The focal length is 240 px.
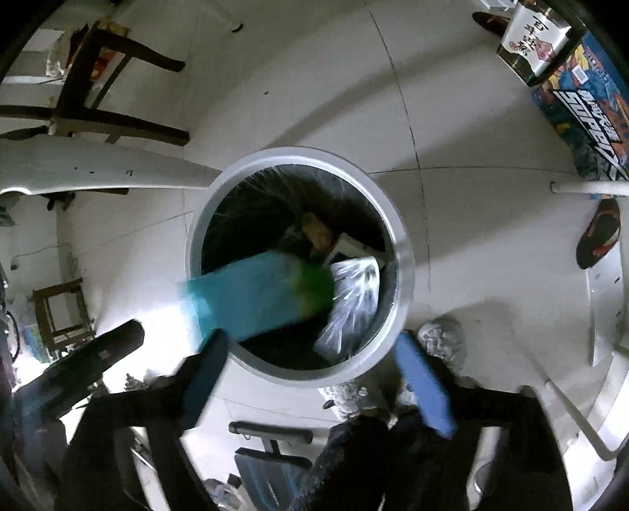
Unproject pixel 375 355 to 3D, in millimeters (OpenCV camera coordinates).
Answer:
(55, 79, 201)

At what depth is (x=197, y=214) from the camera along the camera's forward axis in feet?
0.813

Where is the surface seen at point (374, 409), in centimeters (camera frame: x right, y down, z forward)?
(12.4, 28.7, 41.9)

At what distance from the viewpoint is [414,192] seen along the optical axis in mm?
410

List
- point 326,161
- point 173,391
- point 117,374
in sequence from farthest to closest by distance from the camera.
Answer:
1. point 117,374
2. point 326,161
3. point 173,391

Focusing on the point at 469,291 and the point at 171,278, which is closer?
the point at 469,291

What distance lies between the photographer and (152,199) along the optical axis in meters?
0.644

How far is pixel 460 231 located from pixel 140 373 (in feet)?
4.406

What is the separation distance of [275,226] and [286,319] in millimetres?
137

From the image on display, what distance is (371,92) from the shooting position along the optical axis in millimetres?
397

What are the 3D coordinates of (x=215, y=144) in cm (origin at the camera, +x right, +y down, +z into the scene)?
(-25.0, -31.4, 53.4)

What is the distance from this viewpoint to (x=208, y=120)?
53.3 centimetres

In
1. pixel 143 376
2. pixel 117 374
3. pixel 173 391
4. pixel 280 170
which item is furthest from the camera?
pixel 117 374

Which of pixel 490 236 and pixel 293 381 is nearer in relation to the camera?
pixel 293 381

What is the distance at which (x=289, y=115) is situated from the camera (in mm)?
462

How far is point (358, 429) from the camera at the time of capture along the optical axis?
37.6 cm

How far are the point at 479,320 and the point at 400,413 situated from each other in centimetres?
24.8

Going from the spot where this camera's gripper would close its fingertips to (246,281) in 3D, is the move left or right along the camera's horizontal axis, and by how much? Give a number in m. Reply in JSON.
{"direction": "left", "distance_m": 0.078}

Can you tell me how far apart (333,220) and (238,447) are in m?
0.897

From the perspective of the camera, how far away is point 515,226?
0.349 m

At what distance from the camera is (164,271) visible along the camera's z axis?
663 mm

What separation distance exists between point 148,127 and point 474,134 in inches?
29.57

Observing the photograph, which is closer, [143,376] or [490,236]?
[490,236]

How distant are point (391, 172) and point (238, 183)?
11.84 inches

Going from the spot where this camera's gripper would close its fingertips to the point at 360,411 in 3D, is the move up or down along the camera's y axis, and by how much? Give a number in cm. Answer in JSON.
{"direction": "down", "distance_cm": 24.9}

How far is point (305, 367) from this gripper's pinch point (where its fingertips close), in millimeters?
152

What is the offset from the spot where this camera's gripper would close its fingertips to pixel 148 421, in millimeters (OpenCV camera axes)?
(-60, 19, -71)
